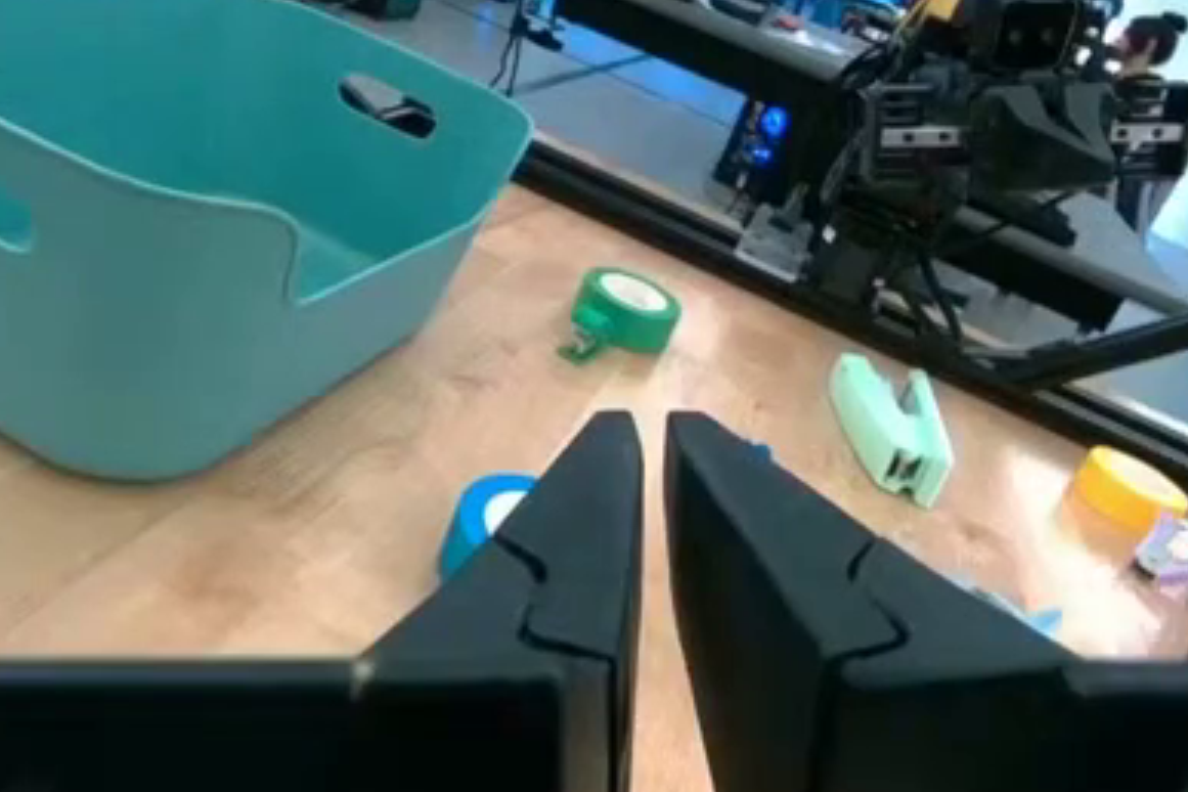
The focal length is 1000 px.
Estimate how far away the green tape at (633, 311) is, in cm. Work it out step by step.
Actual size ≈ 6.5 cm
Edge pixels: (572, 314), (679, 314)
Apparent size = 679 - 572 = 107 px
Depth = focal length · actual size / apparent size = 1000 · 6.5 / 107 = 60.7 cm
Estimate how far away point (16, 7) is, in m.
0.415
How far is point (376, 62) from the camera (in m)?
0.547
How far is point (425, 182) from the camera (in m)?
0.540
